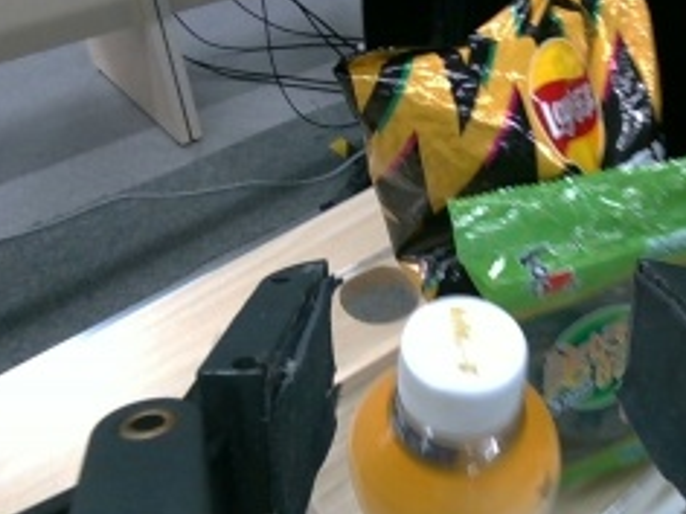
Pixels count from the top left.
Find which of the surface at 68,454 and the orange juice bottle at pixel 454,471 lies farther from the camera. Reply in plain English.
Answer: Looks like the surface at 68,454.
For the log: distance between the surface at 68,454 and the orange juice bottle at pixel 454,471? No need to be exact. Reply in plain English.
Answer: Close to 24 centimeters.
Compare the surface at 233,390 with the surface at 574,82: which one is closer to the camera? Reply in plain English.
Answer: The surface at 233,390 is nearer.
